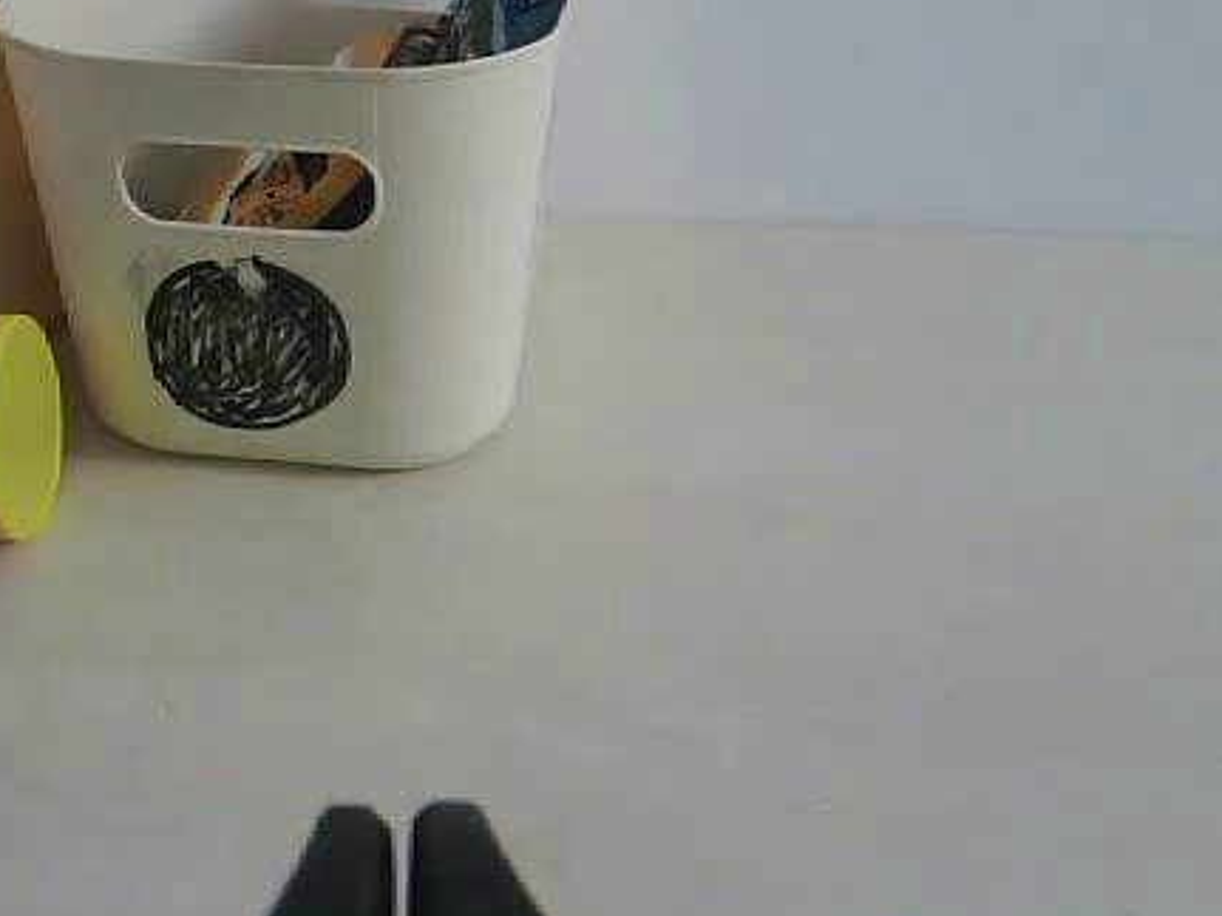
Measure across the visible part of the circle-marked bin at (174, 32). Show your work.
True span ≈ 15.9 cm
Opposite edges: (38, 187), (540, 187)
Span in the image = 540 - 38 = 502 px
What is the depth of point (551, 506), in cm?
47.0
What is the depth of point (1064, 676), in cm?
39.9
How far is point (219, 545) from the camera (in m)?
0.454
